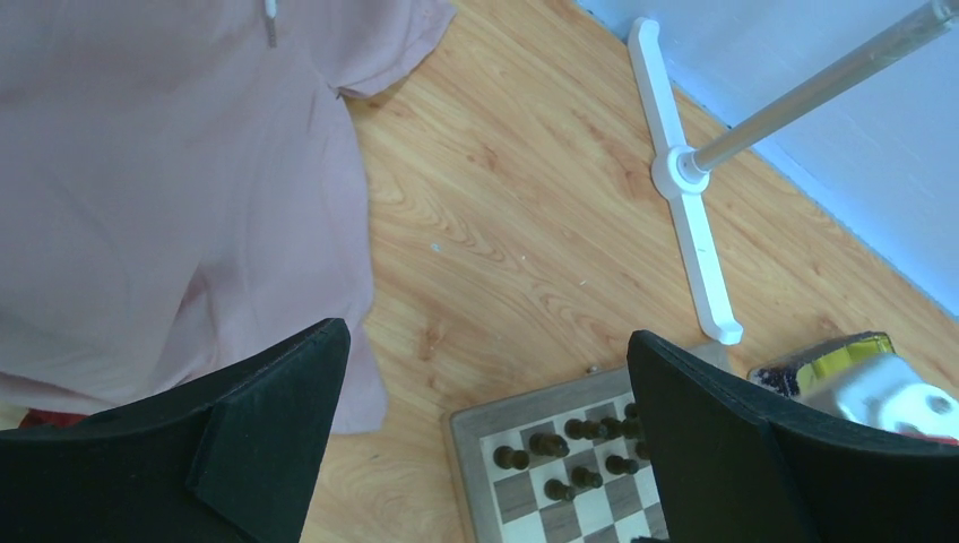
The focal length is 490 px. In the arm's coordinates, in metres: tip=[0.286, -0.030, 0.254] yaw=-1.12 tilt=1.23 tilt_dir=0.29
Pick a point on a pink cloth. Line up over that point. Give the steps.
Pink cloth: pixel (184, 236)
Going straight down, the gripper lands at: (362, 394)
Offset right in the image ≈ -0.111 m
Offset up in the image ≈ 0.063 m
Image right, in the arm's axes = (cos(yaw), sin(yaw)) = (cos(-1.12), sin(-1.12)) = (0.436, -0.900)
Image up, in the arm's axes = (-sin(yaw), cos(yaw)) = (0.900, 0.436)
Move = offset right × image right + offset up × image up = -0.111 × (0.436, -0.900) + 0.063 × (0.900, 0.436) = (0.008, 0.127) m
Goal = tip + move = (0.286, -0.030) + (0.008, 0.127) = (0.294, 0.097) m
Length of the move = √(0.008² + 0.127²) = 0.127 m
Lined up to begin with (within 0.02 m)? 0.127 ≥ 0.02, so no
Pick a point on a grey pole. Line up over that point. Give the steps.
Grey pole: pixel (927, 23)
Going straight down, the gripper lands at: (362, 394)
Offset right in the image ≈ 0.296 m
Offset up in the image ≈ 0.229 m
Image right, in the arm's axes = (cos(yaw), sin(yaw)) = (cos(-1.12), sin(-1.12)) = (0.436, -0.900)
Image up, in the arm's axes = (-sin(yaw), cos(yaw)) = (0.900, 0.436)
Move = offset right × image right + offset up × image up = 0.296 × (0.436, -0.900) + 0.229 × (0.900, 0.436) = (0.335, -0.167) m
Goal = tip + move = (0.286, -0.030) + (0.335, -0.167) = (0.621, -0.197) m
Length of the move = √(0.335² + (-0.167)²) = 0.374 m
Lined up to begin with (within 0.02 m)? 0.374 ≥ 0.02, so no
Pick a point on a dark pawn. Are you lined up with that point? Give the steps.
Dark pawn: pixel (510, 458)
Going straight down, the gripper lands at: (362, 394)
Offset right in the image ≈ 0.105 m
Offset up in the image ≈ -0.043 m
Image right, in the arm's axes = (cos(yaw), sin(yaw)) = (cos(-1.12), sin(-1.12)) = (0.436, -0.900)
Image up, in the arm's axes = (-sin(yaw), cos(yaw)) = (0.900, 0.436)
Move = offset right × image right + offset up × image up = 0.105 × (0.436, -0.900) + (-0.043) × (0.900, 0.436) = (0.007, -0.113) m
Goal = tip + move = (0.286, -0.030) + (0.007, -0.113) = (0.293, -0.143) m
Length of the move = √(0.007² + (-0.113)²) = 0.113 m
Lined up (within 0.02 m)? 0.113 ≥ 0.02, so no
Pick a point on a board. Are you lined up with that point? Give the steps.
Board: pixel (508, 509)
Going straight down, the gripper lands at: (362, 394)
Offset right in the image ≈ 0.111 m
Offset up in the image ≈ -0.078 m
Image right, in the arm's axes = (cos(yaw), sin(yaw)) = (cos(-1.12), sin(-1.12)) = (0.436, -0.900)
Image up, in the arm's axes = (-sin(yaw), cos(yaw)) = (0.900, 0.436)
Move = offset right × image right + offset up × image up = 0.111 × (0.436, -0.900) + (-0.078) × (0.900, 0.436) = (-0.022, -0.134) m
Goal = tip + move = (0.286, -0.030) + (-0.022, -0.134) = (0.264, -0.164) m
Length of the move = √((-0.022)² + (-0.134)²) = 0.136 m
Lined up (within 0.02 m)? 0.136 ≥ 0.02, so no
